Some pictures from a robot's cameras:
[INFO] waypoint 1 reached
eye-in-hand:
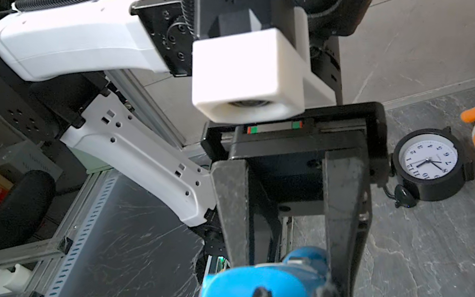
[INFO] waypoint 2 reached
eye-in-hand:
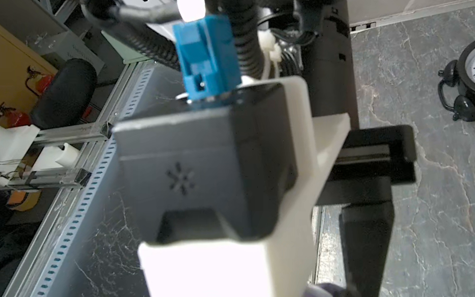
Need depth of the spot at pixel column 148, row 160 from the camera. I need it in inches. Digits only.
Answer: 2.8
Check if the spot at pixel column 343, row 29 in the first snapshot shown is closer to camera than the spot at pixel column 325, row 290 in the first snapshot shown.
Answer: no
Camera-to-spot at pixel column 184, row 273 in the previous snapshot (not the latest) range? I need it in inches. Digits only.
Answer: 24.6
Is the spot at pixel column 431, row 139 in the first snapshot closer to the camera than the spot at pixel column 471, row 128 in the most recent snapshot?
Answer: no
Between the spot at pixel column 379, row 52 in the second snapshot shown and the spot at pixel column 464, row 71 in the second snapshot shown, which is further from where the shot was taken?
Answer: spot at pixel column 379, row 52 in the second snapshot shown
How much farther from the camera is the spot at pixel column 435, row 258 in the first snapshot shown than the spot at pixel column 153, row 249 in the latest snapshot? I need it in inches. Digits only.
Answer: 13.7
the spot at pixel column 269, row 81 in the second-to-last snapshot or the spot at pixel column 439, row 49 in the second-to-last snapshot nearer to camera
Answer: spot at pixel column 269, row 81 in the second-to-last snapshot
